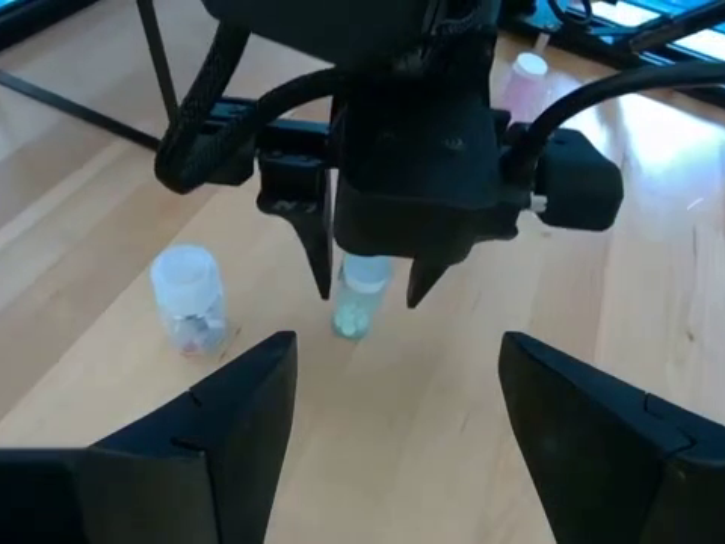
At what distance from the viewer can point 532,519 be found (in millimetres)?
251

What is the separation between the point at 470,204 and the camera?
14.0 cm

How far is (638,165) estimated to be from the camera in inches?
17.92

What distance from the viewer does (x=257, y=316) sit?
29.6 centimetres

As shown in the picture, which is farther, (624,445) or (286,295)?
(286,295)

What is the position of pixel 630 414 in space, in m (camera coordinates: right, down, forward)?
(0.037, 0.020, 0.068)

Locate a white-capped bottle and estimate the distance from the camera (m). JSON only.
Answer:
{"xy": [189, 299], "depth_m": 0.235}

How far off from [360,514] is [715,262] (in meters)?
0.348

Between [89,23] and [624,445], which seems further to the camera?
[89,23]

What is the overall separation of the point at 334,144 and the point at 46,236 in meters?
0.220

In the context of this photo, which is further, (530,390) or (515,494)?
(515,494)

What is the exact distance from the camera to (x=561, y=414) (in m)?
0.079

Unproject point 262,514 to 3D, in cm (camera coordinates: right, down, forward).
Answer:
(-1.8, 4.3, 8.5)

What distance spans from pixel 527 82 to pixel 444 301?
0.702 feet

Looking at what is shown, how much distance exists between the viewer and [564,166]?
0.650ft

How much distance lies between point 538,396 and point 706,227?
0.427 m

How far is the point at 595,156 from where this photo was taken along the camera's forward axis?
0.207 metres

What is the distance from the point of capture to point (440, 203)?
14.0 centimetres
